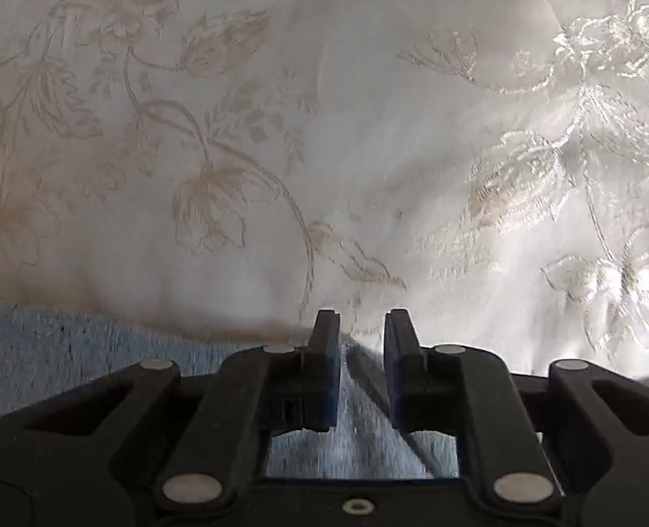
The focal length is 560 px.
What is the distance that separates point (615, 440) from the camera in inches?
2.65

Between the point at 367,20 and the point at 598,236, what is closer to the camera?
the point at 598,236

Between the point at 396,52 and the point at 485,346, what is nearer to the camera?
the point at 485,346

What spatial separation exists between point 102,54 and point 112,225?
5.06 inches

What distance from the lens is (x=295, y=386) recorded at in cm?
10.6

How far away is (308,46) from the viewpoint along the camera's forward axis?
31.5 cm

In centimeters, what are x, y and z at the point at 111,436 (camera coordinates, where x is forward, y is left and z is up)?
(7.2, 3.0, -2.5)

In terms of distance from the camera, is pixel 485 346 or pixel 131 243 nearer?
pixel 485 346

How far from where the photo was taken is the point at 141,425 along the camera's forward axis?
0.260ft

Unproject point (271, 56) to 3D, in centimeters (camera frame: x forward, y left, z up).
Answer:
(31.5, 3.3, 12.3)

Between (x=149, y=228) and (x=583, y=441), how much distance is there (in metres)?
0.251

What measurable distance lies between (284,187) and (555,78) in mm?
169

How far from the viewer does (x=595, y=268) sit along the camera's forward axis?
0.253m

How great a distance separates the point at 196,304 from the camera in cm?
26.8

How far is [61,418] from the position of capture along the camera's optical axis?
3.14 inches

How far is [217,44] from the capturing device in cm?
32.2

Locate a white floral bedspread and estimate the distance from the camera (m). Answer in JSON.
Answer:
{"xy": [325, 3], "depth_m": 0.327}

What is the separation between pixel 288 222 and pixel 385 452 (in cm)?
12.0
